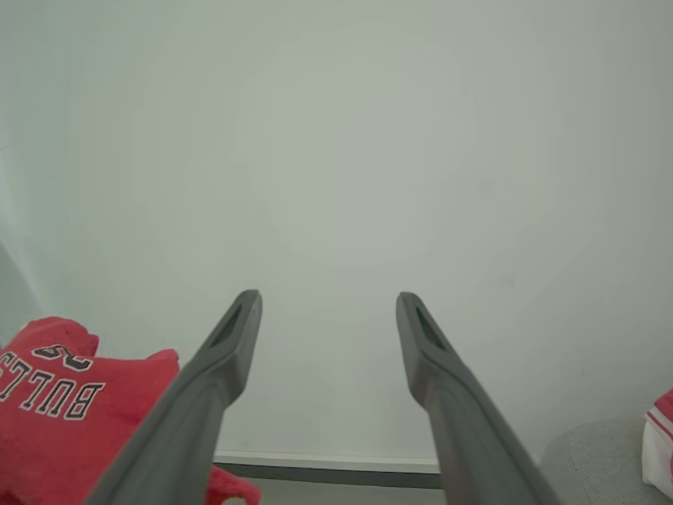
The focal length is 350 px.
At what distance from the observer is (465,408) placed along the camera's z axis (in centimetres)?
6.6

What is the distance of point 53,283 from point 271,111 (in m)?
0.673

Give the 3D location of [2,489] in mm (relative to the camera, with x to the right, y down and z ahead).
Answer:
(-172, 121, 156)

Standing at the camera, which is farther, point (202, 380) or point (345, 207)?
point (345, 207)

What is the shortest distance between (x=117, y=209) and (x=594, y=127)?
2.790 feet

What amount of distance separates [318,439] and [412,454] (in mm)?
200

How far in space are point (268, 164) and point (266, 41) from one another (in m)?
0.189

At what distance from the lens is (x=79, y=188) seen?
28.20 inches

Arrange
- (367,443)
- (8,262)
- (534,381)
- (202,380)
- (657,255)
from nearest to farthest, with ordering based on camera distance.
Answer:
(202,380) → (657,255) → (534,381) → (367,443) → (8,262)

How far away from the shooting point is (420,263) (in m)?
0.593

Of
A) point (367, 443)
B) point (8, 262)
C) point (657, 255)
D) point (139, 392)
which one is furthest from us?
point (8, 262)

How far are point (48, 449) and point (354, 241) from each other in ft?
1.630

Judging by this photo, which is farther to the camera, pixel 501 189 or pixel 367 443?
pixel 367 443

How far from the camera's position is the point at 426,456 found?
26.32 inches

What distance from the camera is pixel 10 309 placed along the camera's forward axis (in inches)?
33.48

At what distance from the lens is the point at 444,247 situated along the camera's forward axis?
1.900ft

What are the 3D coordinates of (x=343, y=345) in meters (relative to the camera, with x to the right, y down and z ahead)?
(0.013, 0.182, 0.659)

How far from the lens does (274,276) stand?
66.1 cm

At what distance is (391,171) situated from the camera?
573 millimetres

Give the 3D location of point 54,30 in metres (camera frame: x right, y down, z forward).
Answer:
(-0.527, -0.416, 0.643)

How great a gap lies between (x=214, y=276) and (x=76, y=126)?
0.401 meters

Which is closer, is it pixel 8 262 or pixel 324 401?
pixel 324 401

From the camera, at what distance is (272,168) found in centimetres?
61.6
